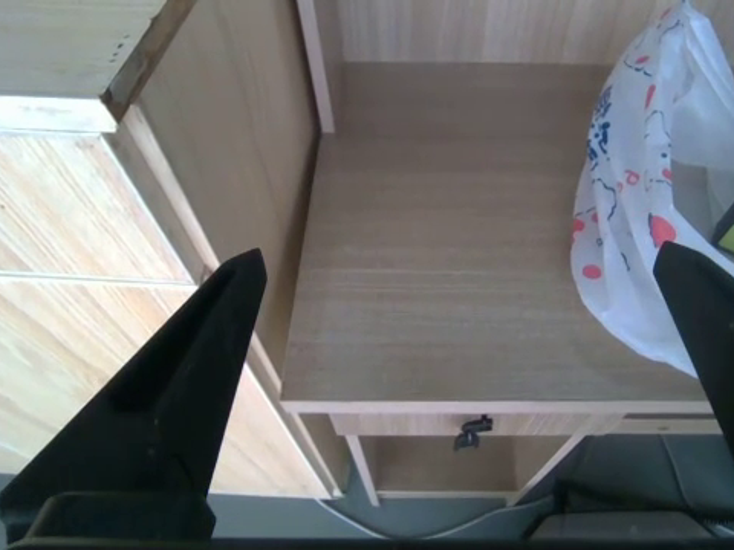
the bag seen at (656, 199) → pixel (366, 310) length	256 mm.
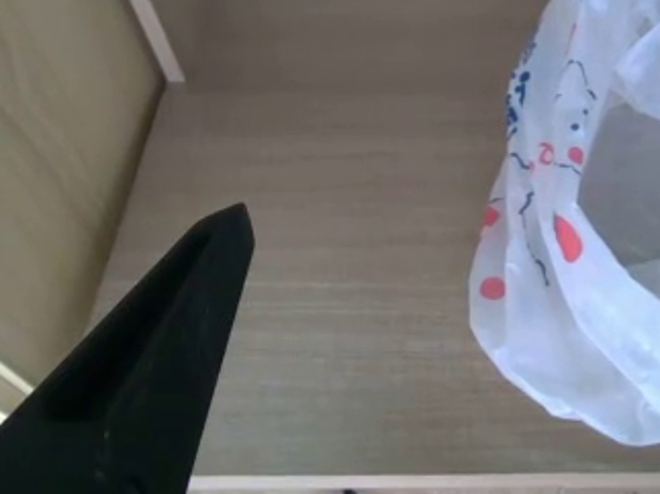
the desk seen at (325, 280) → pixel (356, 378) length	75 mm.
